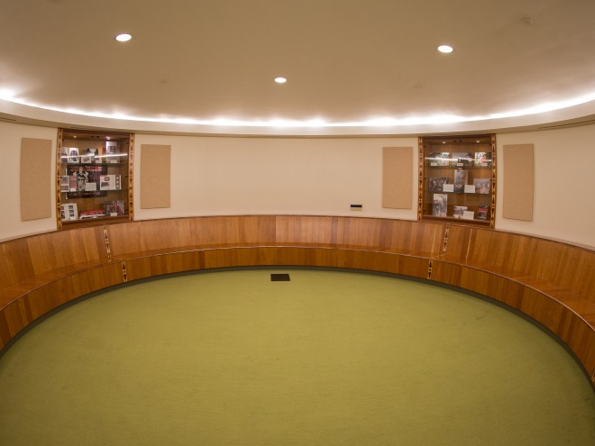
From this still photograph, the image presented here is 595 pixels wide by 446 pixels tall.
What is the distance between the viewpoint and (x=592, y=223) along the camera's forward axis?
4.95m

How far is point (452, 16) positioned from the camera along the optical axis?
248 centimetres

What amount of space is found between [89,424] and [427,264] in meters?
5.23

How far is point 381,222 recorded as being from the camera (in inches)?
288

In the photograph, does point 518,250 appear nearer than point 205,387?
No

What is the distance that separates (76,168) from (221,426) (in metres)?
5.40

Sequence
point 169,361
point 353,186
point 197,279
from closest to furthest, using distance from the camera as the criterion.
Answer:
point 169,361
point 197,279
point 353,186

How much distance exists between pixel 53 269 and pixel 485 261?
664 cm

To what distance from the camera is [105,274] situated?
17.9 ft

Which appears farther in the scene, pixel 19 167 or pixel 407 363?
pixel 19 167

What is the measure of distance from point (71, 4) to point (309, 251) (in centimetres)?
542

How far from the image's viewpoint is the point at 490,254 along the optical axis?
19.7 feet

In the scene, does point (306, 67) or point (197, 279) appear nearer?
point (306, 67)

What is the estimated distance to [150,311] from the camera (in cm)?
482

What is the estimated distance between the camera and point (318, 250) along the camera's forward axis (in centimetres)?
701

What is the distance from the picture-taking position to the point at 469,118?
6.11m

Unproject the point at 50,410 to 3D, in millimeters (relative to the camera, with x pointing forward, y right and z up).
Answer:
(2752, -1922, -1455)

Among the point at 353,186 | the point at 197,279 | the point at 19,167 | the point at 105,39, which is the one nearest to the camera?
the point at 105,39

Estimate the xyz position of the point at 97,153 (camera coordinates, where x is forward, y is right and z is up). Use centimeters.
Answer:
(643, -358, 124)

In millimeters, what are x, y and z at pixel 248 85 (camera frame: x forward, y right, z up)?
(4233, -575, 1599)

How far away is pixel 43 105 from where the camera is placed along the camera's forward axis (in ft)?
16.5

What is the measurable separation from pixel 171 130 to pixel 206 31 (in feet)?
14.0

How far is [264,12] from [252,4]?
12 centimetres
